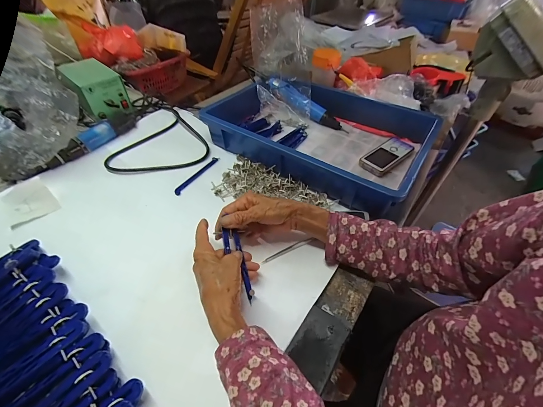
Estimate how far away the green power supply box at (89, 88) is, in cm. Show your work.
Opposite edges: (64, 63), (109, 118)
True size ≈ 17.9 cm
Apparent size = √((109 - 64)² + (118 - 63)²) = 71 px
Focal length ≈ 260 px
Depth = focal length × true size / apparent size = 260 × 17.9 / 71 = 65.5 cm
